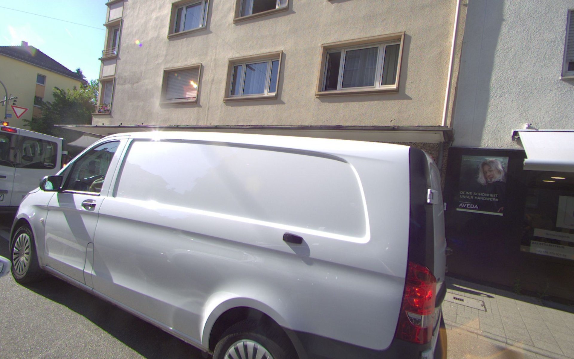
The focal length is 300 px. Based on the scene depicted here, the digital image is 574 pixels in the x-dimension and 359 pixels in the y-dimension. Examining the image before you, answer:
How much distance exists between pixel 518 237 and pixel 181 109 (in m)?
11.3

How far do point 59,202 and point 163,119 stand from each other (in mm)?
9910

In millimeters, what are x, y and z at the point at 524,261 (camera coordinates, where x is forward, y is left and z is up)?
(5917, -4743, -1435)

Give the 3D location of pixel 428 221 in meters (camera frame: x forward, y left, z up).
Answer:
(1.50, -0.71, -0.16)

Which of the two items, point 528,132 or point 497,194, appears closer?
point 528,132

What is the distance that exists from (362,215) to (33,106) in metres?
49.9

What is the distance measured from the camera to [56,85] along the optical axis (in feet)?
130

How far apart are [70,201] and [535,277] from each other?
308 inches

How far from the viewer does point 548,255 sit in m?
5.80

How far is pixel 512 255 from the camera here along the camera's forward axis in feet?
19.7

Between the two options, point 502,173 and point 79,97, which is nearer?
point 502,173

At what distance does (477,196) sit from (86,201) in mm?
6965

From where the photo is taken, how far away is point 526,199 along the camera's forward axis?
5927mm

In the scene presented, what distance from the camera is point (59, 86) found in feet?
131

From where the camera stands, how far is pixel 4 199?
564cm

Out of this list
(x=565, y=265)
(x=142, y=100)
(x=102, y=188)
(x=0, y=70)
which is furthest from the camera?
(x=0, y=70)

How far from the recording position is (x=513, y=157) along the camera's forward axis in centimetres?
609

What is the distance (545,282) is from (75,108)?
4397 cm

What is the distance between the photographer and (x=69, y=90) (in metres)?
40.7

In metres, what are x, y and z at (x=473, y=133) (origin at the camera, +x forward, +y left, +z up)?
(6.53, -4.09, 1.15)

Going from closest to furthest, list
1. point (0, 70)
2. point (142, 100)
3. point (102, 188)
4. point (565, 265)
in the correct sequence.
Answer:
point (102, 188) → point (565, 265) → point (142, 100) → point (0, 70)

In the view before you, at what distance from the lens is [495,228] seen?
6.19m

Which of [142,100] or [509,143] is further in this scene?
[142,100]
